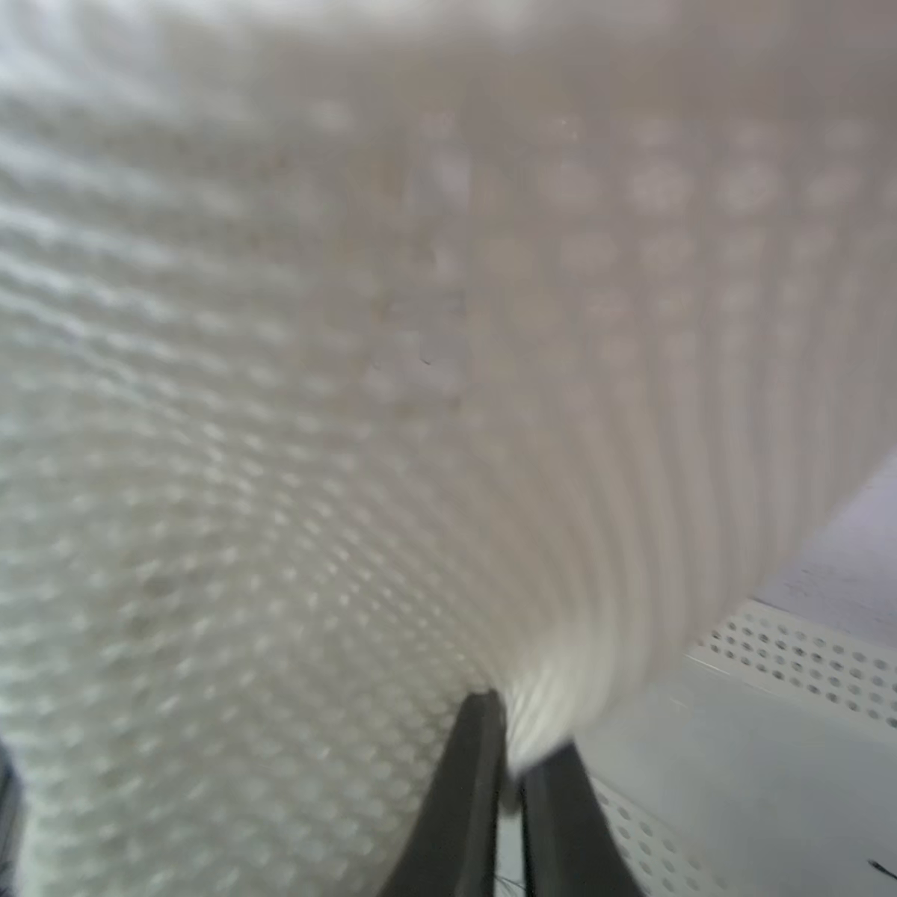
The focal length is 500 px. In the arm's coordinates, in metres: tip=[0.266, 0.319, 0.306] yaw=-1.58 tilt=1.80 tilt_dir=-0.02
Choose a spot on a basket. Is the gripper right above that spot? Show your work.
Basket: at (821, 764)
Where the gripper would land: (511, 725)
Offset right in the image ≈ 0.238 m
Offset up in the image ≈ 0.261 m (measured in the arm's xy plane; from this camera angle, the point appears below the landing spot)
Image right, in the arm's axes = (cos(yaw), sin(yaw)) = (cos(-1.58), sin(-1.58)) = (-0.009, -1.000)
Image up, in the arm's axes = (-sin(yaw), cos(yaw)) = (1.000, -0.009)
Move = offset right × image right + offset up × image up = 0.238 × (-0.009, -1.000) + 0.261 × (1.000, -0.009) = (0.259, -0.240) m
Target = tip + move = (0.266, 0.319) + (0.259, -0.240) = (0.525, 0.079) m
Length of the move = √(0.259² + (-0.240)²) = 0.353 m
Lined up (within 0.02 m)? 0.353 ≥ 0.02, so no
